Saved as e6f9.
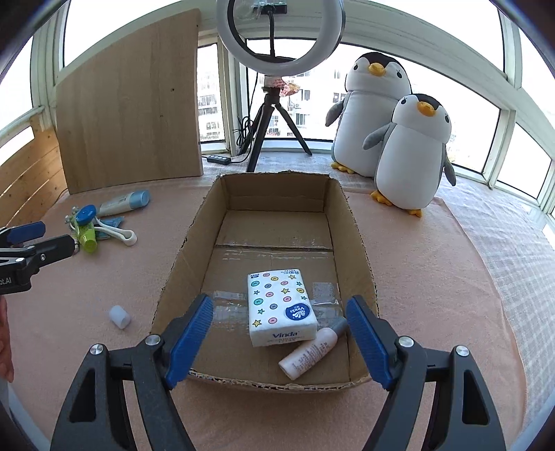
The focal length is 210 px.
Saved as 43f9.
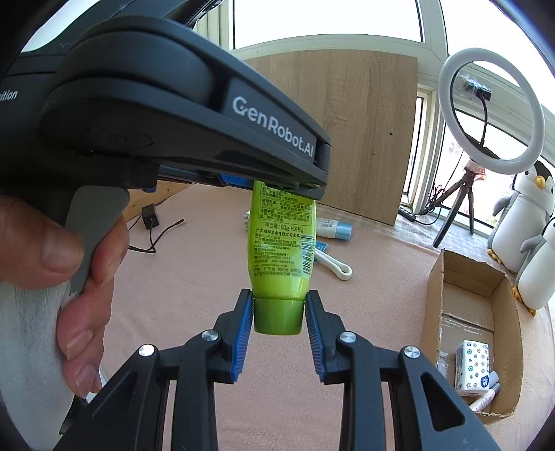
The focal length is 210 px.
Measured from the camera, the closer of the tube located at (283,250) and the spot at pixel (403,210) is the tube located at (283,250).
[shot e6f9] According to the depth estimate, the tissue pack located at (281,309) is 6.9 in from the camera.
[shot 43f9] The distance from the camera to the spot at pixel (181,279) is 13.7 in.
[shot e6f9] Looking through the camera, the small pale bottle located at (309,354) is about 6.1 in away.
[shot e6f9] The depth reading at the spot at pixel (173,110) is 13.9 in.
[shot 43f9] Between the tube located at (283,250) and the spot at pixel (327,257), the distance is 9.9 in.
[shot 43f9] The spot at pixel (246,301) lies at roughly 4.1 in from the camera.
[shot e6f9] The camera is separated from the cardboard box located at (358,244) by 7.8 in.
